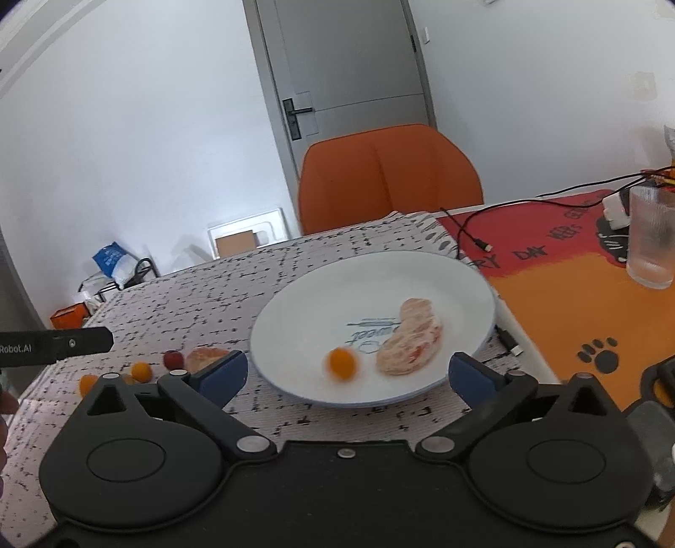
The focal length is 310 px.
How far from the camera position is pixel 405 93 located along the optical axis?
59.86 inches

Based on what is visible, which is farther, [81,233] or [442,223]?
[81,233]

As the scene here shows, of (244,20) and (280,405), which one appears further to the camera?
(244,20)

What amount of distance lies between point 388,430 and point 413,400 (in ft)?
0.10

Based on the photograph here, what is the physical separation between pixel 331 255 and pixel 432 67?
1.49 meters

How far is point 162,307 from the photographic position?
44.0 cm

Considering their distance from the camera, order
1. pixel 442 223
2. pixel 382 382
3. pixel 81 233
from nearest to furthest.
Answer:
pixel 382 382 < pixel 442 223 < pixel 81 233

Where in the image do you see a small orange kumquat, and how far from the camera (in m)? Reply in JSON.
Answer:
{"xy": [342, 363], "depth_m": 0.233}

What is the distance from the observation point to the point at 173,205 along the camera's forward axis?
1686 mm

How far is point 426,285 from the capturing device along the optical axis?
30.7cm

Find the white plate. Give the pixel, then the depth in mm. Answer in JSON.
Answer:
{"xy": [321, 304], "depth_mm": 324}

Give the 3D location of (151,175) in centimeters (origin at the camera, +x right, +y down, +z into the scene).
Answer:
(-119.6, -62.7, 158.7)

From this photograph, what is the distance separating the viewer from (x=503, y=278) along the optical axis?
1.081ft

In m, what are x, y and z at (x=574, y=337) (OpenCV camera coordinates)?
(0.201, 0.053, 0.222)

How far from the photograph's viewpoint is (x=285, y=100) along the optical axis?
4.874 feet

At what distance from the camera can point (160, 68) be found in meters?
1.30

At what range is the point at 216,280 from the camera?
0.48 m

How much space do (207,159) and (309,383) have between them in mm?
1749

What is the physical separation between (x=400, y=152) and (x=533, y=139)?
0.48 m
